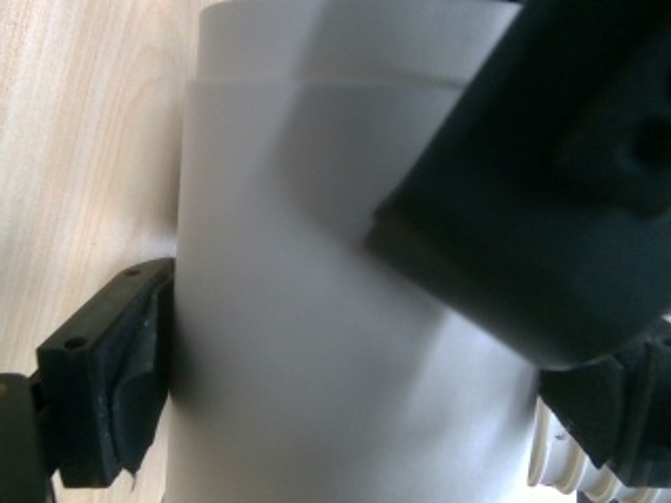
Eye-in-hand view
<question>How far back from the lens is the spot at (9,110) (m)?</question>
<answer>0.140 m.</answer>
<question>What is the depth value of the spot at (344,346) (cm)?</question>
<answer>6.2 cm.</answer>
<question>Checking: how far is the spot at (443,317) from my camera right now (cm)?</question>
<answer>6.4 cm.</answer>
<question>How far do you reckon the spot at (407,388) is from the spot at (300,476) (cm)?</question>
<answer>2.2 cm.</answer>
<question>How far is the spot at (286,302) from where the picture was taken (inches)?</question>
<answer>2.5 in.</answer>
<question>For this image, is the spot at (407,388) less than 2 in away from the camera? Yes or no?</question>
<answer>No.</answer>
